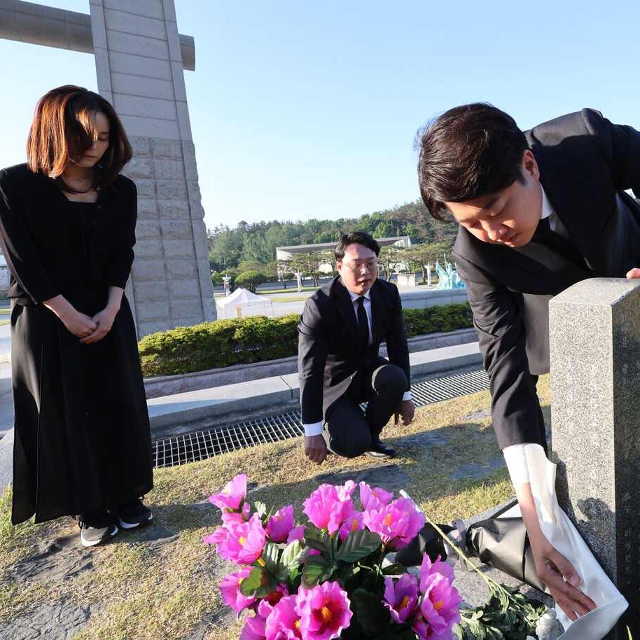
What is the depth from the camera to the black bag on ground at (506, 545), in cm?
181.9
